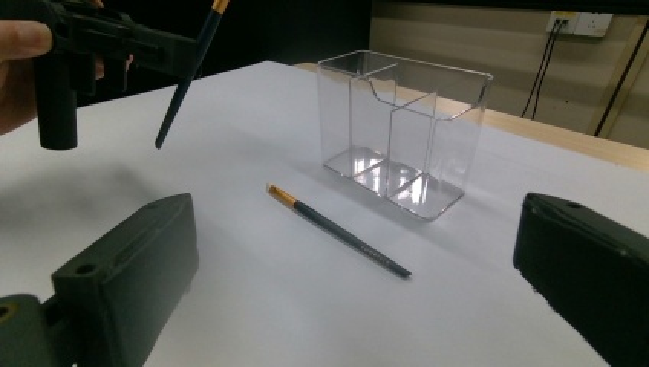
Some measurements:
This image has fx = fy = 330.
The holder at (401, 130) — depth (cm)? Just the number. 24
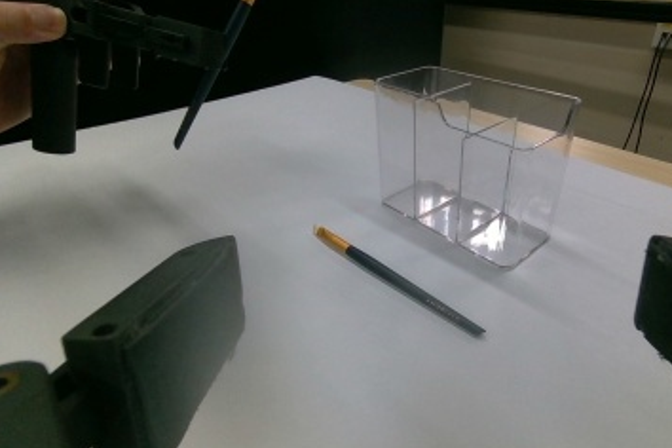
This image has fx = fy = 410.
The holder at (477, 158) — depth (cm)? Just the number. 25
